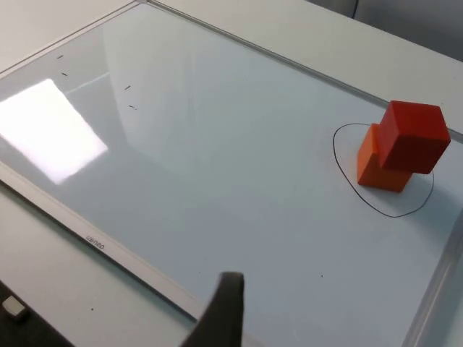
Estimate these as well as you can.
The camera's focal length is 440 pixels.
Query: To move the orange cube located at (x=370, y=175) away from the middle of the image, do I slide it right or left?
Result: Right
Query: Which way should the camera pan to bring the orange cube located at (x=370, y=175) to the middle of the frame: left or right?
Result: Right
